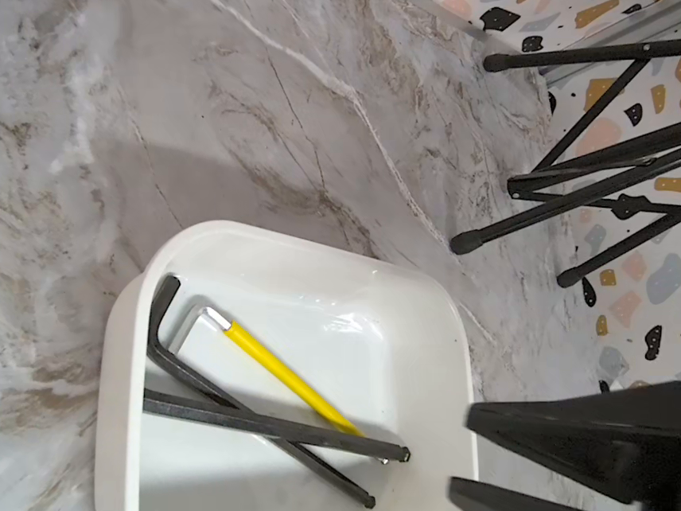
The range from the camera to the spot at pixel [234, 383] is 0.300 metres.
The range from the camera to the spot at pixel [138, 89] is 0.294 metres.
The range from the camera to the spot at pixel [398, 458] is 0.369 metres.
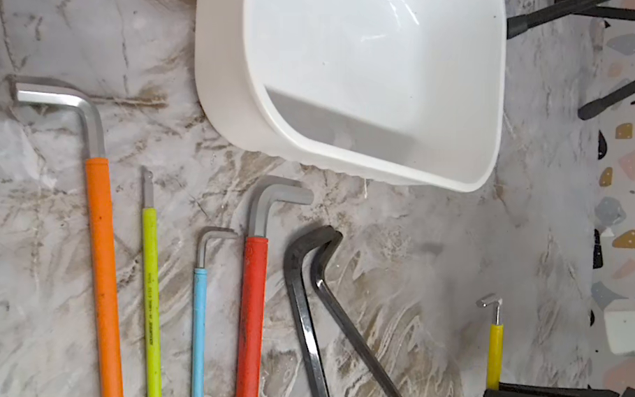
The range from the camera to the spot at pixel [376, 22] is 0.388 metres.
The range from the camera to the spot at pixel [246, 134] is 0.254 metres.
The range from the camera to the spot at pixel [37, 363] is 0.194 metres.
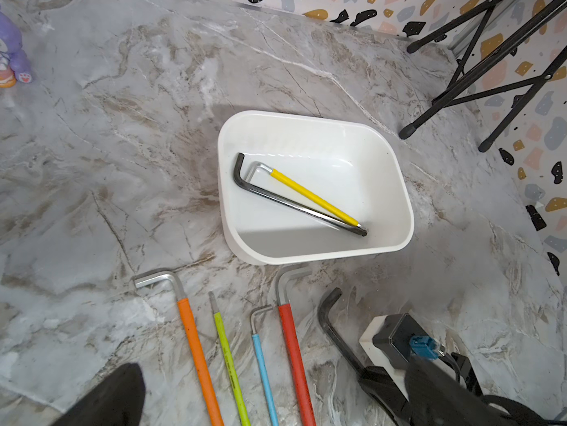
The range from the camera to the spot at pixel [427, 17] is 0.630 metres.
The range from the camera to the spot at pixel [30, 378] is 0.212 metres.
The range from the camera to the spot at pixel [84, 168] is 0.277 metres.
